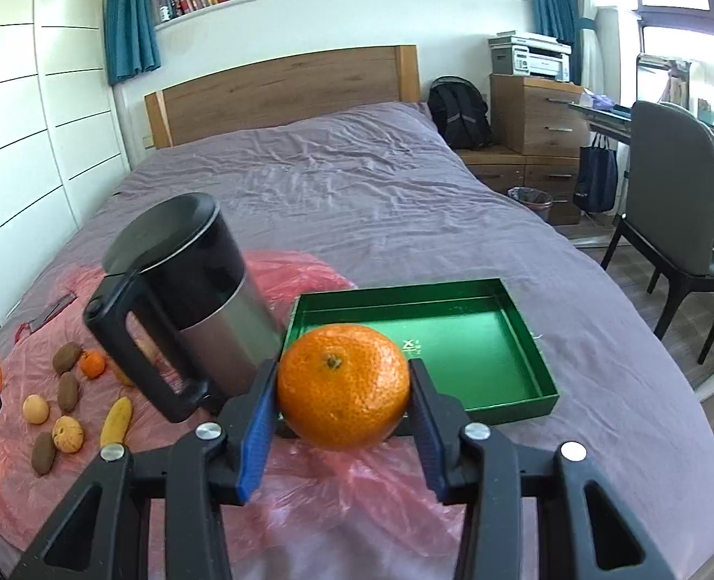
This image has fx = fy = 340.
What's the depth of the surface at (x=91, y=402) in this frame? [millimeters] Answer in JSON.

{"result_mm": 364}

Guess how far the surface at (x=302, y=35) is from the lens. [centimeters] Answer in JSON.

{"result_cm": 140.4}

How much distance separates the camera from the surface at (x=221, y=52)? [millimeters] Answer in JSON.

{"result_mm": 1402}

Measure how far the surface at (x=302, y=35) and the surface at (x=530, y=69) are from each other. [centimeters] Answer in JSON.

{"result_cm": 123.3}

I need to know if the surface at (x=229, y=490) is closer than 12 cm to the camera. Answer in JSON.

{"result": true}

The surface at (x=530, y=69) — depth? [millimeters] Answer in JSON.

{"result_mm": 1310}

